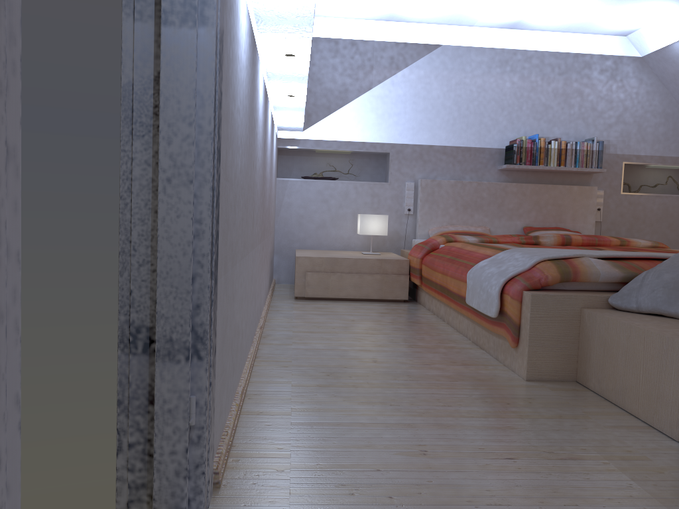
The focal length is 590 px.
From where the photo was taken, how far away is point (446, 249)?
152 inches

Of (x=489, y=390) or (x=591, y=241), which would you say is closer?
(x=489, y=390)

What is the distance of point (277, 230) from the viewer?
208 inches

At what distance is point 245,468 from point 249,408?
0.45 m

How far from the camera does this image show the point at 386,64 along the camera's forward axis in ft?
17.3

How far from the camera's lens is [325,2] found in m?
4.84

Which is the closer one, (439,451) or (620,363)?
(439,451)

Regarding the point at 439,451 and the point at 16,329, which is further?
the point at 439,451

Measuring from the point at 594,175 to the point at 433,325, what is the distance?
2.87 metres

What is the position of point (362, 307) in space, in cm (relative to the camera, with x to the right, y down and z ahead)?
(16, 37, 416)

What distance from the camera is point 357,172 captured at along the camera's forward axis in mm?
5603

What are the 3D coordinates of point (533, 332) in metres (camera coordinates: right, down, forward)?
(0.79, 0.32, 2.38)

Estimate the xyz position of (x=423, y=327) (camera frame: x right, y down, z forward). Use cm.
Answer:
(49, 43, 347)

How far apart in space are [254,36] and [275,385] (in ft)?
4.36

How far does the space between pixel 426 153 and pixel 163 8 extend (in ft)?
14.3

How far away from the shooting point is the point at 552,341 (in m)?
2.39

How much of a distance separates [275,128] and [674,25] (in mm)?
3379

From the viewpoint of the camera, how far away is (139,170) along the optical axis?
1.20 metres

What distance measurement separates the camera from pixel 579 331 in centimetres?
240

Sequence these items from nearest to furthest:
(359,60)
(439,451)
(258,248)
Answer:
(439,451) < (258,248) < (359,60)

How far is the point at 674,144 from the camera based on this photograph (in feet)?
18.1

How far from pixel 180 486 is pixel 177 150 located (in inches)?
27.2

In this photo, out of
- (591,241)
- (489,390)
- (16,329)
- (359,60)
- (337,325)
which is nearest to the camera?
(16,329)
